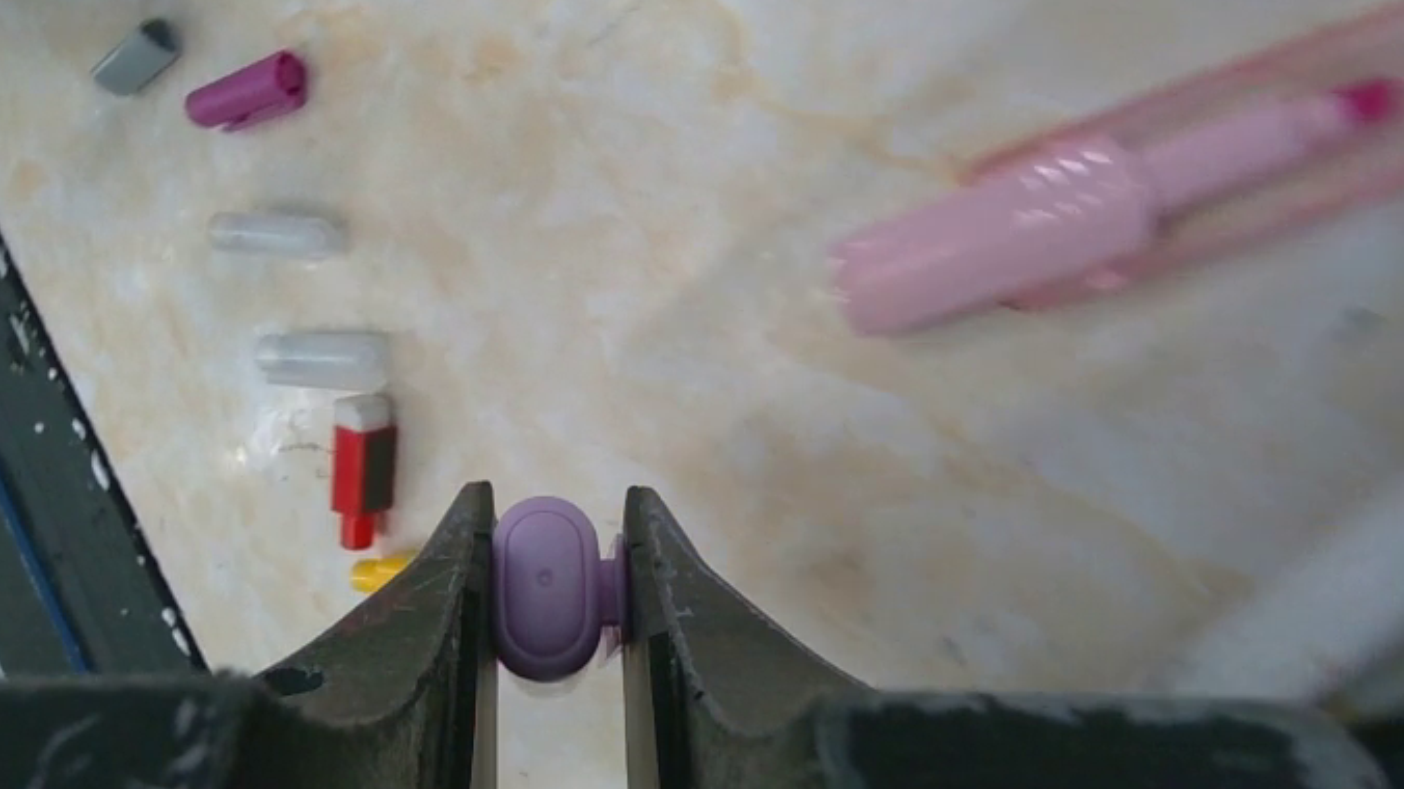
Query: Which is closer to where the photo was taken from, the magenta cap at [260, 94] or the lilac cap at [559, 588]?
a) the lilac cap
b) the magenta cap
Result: a) the lilac cap
